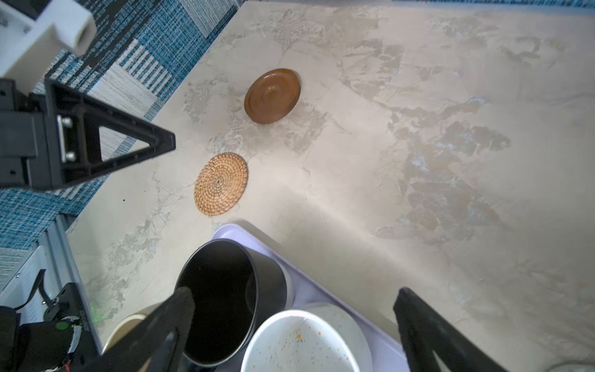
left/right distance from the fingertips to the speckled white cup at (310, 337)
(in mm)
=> Close to 20 millimeters right.
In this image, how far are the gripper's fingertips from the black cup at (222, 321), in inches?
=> Estimated at 6.6 inches.
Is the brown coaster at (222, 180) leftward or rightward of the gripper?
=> For the brown coaster at (222, 180), it's left.
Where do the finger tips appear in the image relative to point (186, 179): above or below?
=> The finger tips appear below point (186, 179) in the image.
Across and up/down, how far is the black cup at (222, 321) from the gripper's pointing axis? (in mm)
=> Move the gripper 74 millimeters left and 132 millimeters down.
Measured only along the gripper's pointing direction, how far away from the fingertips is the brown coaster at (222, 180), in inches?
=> Close to 10.3 inches.
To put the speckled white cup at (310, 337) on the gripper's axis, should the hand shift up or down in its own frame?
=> Move the gripper down.
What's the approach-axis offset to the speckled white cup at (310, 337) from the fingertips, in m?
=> I'd say 0.069 meters.
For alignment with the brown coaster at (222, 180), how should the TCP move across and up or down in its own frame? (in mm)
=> Go 119 millimeters left and 69 millimeters down.
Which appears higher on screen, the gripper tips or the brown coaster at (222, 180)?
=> The brown coaster at (222, 180) is higher in the image.
